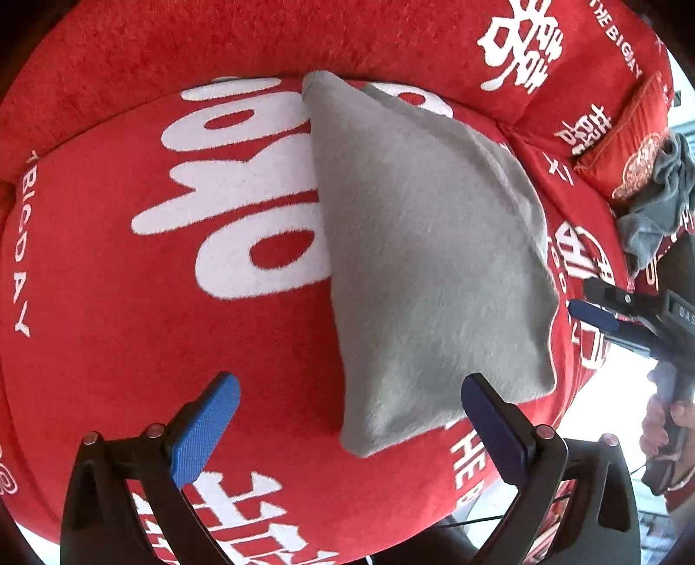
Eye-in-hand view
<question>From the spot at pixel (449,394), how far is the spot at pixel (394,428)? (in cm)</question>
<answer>Approximately 4.3 centimeters.</answer>
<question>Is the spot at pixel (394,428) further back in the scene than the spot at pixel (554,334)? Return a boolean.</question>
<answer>False</answer>
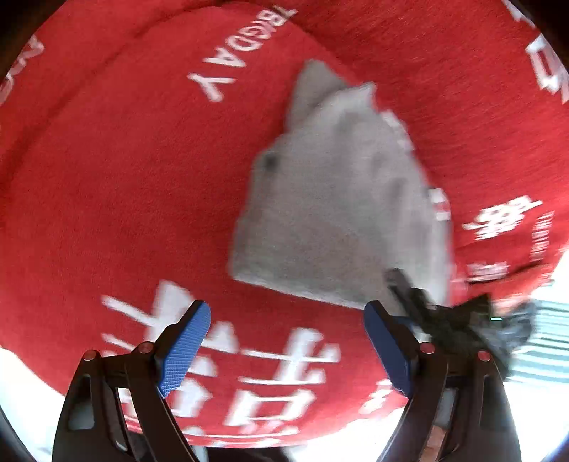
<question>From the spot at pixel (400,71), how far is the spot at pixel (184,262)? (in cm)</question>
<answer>Approximately 32.0 centimeters.</answer>
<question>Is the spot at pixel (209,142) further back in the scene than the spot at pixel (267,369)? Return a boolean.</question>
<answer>False</answer>
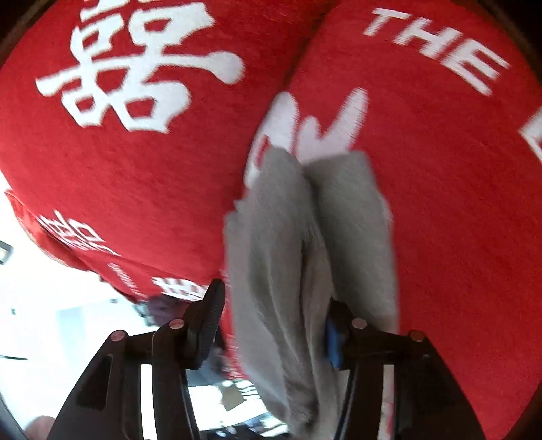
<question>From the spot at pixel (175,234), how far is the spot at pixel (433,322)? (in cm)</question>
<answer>Approximately 37.4 centimeters.</answer>
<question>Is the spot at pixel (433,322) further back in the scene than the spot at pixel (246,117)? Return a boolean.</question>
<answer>False</answer>
